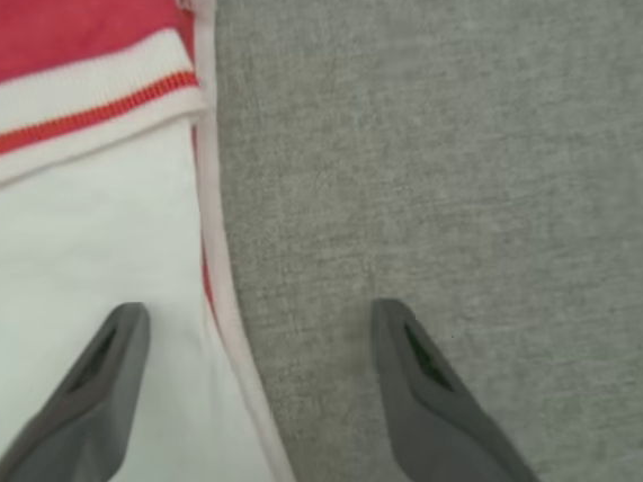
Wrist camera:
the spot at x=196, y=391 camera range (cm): 10
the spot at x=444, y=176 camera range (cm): 12
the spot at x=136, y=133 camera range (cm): 11
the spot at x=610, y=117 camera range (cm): 12
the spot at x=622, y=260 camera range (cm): 12
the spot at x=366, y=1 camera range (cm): 13
